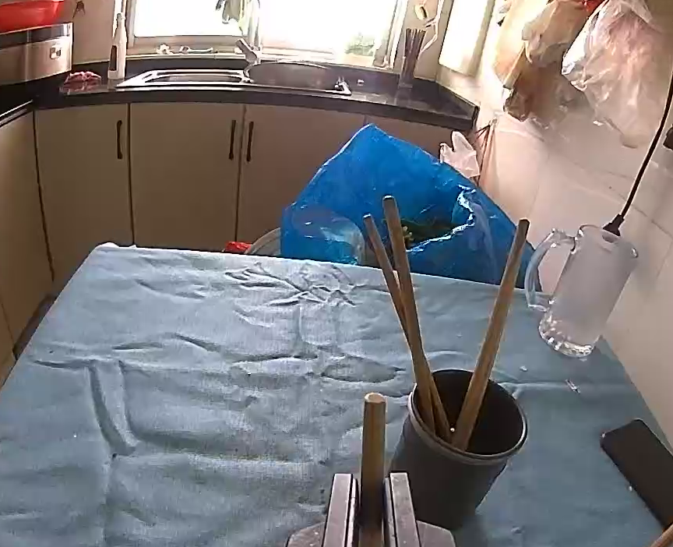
Tell me the distance from the camera to the surface at (169, 385). Roughly is fine. Spell it out.
Answer:
forty centimetres
How far does the camera sit from the surface at (61, 213)? Roughly is fine. Spell it out.
Answer:
one hundred forty-nine centimetres
Would the surface at (5, 142) be more than 300 centimetres from the camera in this shot?
Answer:
nope
Give me the direct distance from the surface at (61, 213) to the surface at (110, 30). Roughly is fine. Spell it out.
Answer:
eighty centimetres
